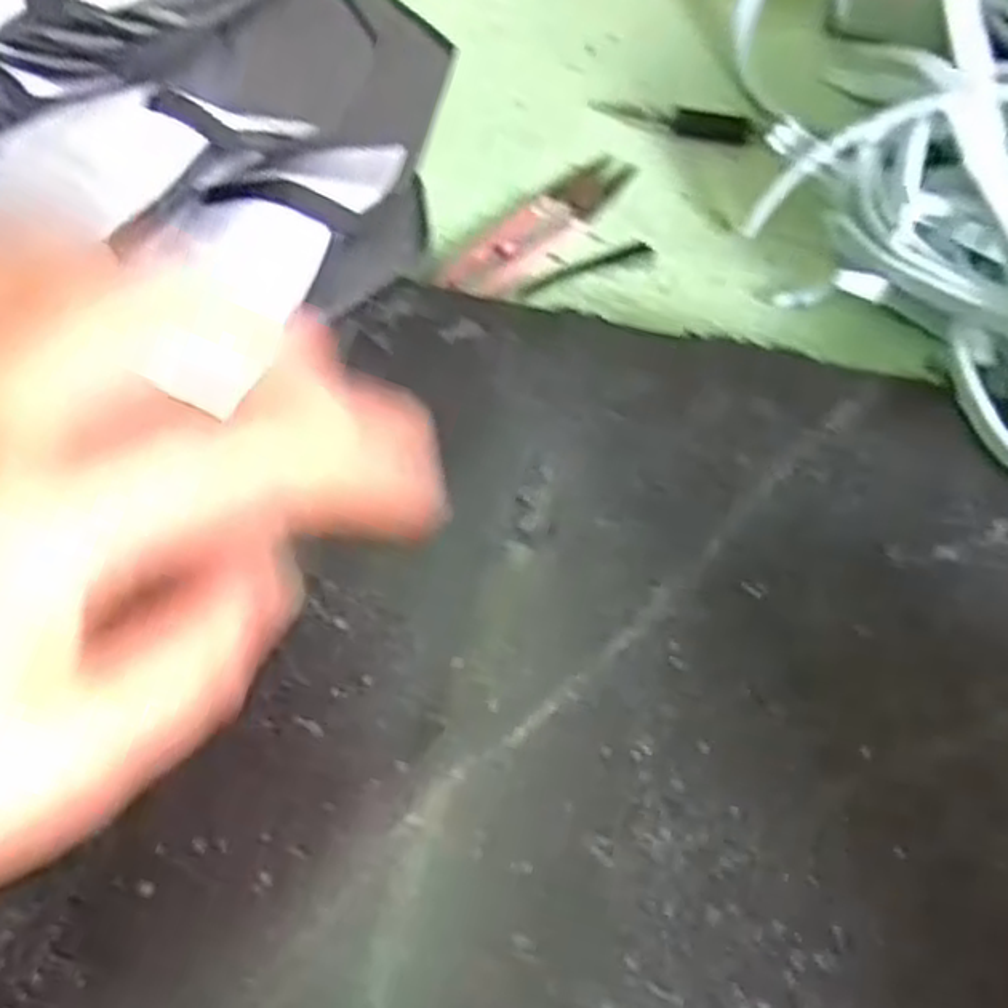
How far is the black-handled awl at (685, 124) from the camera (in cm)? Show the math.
Endpoints: (592, 108), (757, 134)
Real span ≈ 6.6 cm
Span in pixels = √((757 − 592)² + (134 − 108)²) = 167 px
Focal length ≈ 1070 px
Depth = focal length × real span ÷ span in pixels = 1070 × 6.6 ÷ 167 = 42.3 cm
